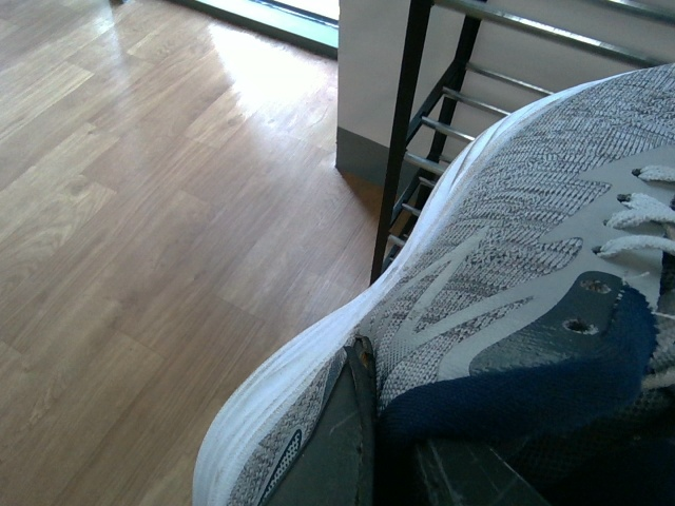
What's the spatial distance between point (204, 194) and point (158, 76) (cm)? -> about 40.6 centimetres
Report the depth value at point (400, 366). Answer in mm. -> about 77 millimetres
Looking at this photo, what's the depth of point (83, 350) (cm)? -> about 70.0 centimetres
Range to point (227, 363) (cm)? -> about 69.8 centimetres
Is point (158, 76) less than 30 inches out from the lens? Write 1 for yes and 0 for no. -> 0
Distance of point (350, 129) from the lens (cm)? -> about 77.4 centimetres
